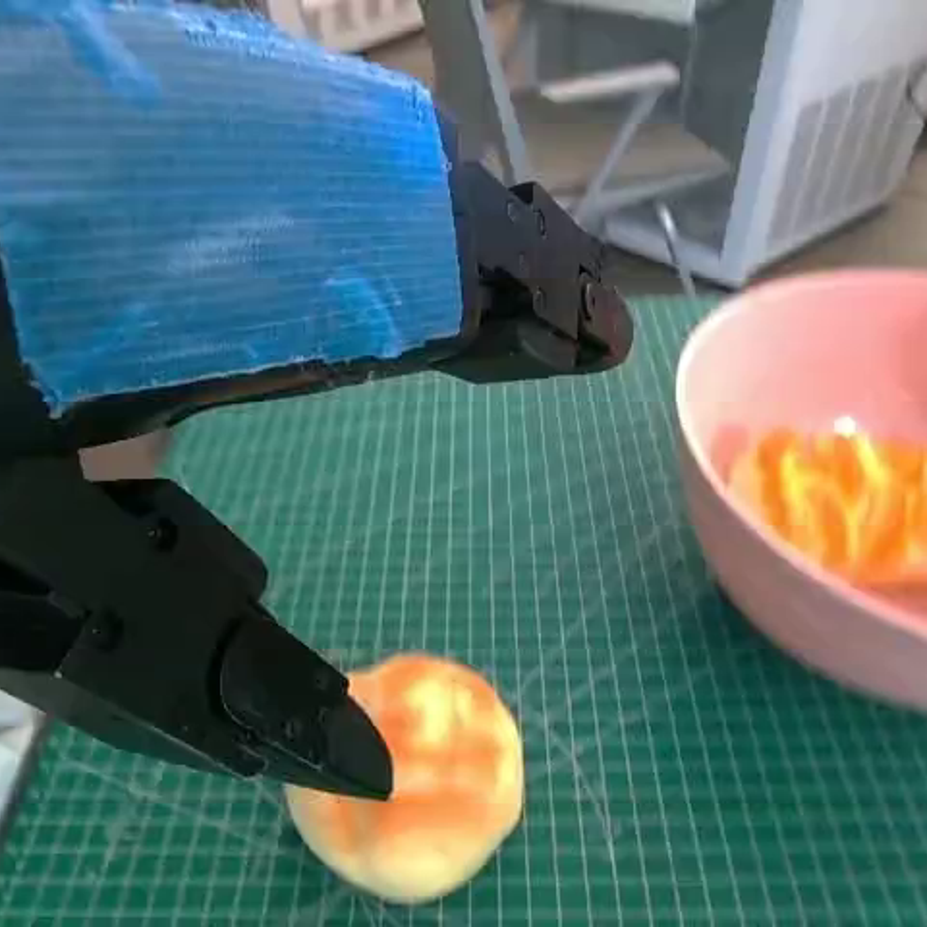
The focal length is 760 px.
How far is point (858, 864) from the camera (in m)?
0.250
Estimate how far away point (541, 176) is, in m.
1.267
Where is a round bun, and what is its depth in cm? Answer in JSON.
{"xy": [410, 848], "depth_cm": 20.3}
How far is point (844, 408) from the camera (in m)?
0.352
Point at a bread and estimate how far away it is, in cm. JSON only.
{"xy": [891, 512], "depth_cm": 28.0}
